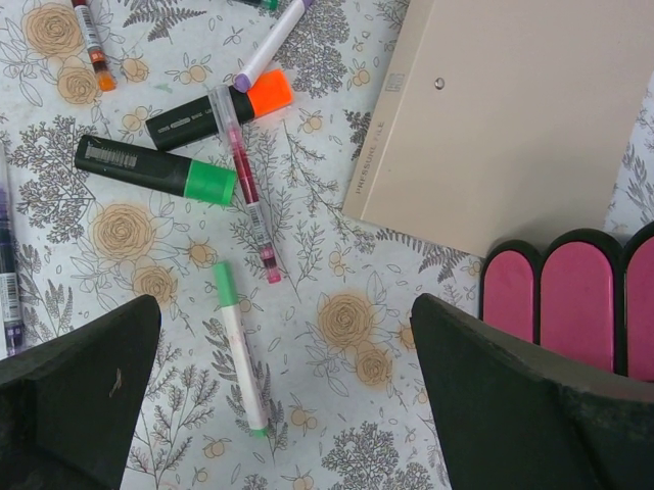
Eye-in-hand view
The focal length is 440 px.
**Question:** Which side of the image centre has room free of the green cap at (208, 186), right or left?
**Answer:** right

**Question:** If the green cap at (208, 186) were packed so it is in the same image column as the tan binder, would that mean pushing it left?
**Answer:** no

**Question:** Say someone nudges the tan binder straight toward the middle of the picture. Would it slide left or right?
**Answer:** left

